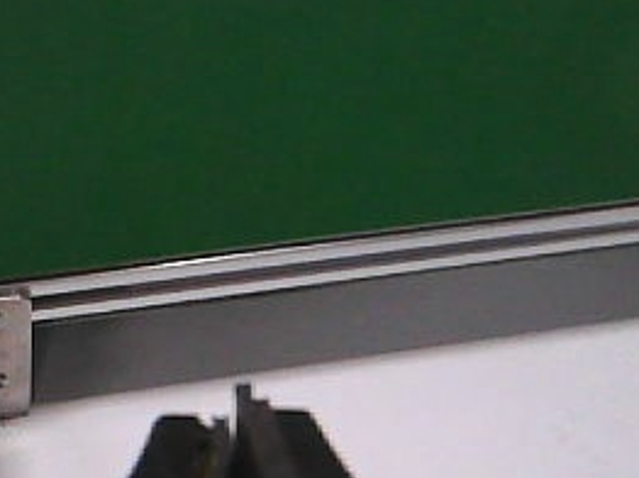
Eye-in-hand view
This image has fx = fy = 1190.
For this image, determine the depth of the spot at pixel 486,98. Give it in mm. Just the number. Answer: 386
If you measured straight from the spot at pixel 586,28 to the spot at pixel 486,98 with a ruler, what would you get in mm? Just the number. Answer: 53
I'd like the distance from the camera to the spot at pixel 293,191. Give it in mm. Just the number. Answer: 351
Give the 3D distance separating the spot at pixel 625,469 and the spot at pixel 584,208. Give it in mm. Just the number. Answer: 91
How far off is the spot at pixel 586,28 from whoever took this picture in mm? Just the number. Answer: 412
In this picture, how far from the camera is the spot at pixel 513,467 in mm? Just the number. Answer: 390
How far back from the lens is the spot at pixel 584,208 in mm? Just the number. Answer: 366
